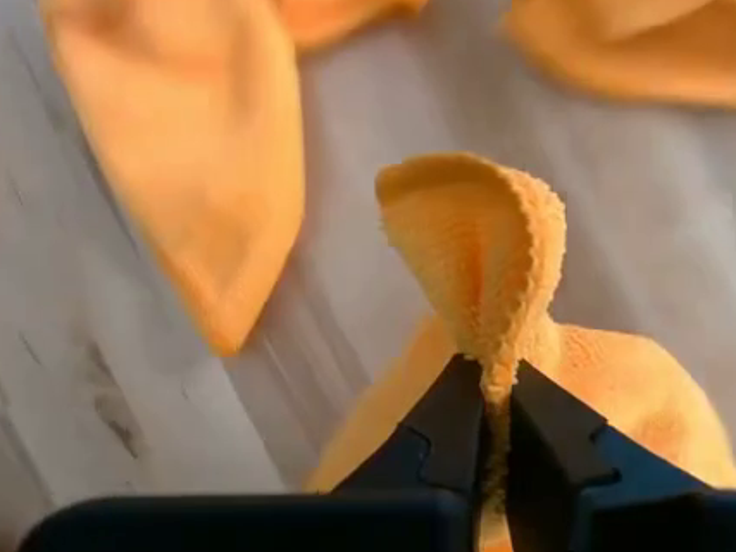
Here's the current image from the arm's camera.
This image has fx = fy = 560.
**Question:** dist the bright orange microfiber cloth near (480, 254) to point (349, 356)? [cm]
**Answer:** ~14.5 centimeters

